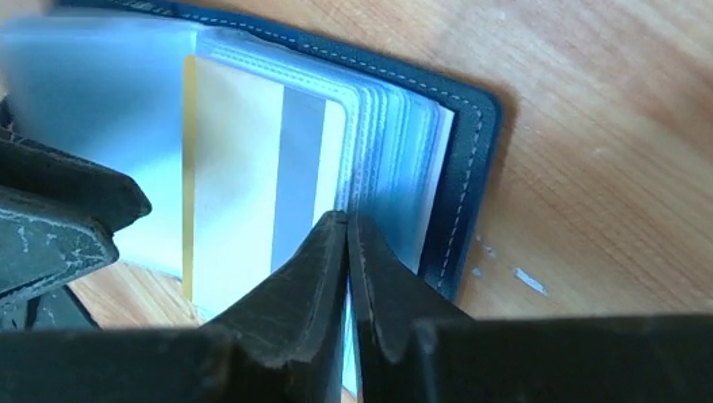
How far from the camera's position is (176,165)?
18.1 centimetres

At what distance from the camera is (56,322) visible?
0.333 metres

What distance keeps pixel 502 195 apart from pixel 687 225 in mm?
37

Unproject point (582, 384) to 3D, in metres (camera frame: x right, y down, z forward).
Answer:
(0.012, 0.010, 0.032)

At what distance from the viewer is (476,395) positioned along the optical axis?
0.032 metres

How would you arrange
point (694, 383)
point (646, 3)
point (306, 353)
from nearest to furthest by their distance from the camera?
point (694, 383) → point (306, 353) → point (646, 3)

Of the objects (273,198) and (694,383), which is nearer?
(694,383)

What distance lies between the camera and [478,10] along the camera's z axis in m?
0.119

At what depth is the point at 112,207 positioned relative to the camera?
0.523 feet

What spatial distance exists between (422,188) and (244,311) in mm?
66

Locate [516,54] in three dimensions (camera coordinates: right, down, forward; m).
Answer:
(0.033, -0.030, 0.118)

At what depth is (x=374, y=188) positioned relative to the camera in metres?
0.143

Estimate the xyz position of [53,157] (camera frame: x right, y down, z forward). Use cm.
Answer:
(-8.1, -1.2, 15.4)

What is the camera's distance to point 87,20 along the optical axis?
175 mm

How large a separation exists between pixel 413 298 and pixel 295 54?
0.274 ft

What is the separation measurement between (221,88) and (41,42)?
2.50 inches

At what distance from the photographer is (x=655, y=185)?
11.1 cm

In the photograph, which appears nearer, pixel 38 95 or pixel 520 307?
pixel 520 307

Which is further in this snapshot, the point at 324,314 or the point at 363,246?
the point at 363,246

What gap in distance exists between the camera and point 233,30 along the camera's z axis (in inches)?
6.36

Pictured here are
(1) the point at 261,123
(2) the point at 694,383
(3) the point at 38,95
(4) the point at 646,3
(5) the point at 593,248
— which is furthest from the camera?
(3) the point at 38,95

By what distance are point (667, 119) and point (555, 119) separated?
0.068ft

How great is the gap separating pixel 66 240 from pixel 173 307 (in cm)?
11.1
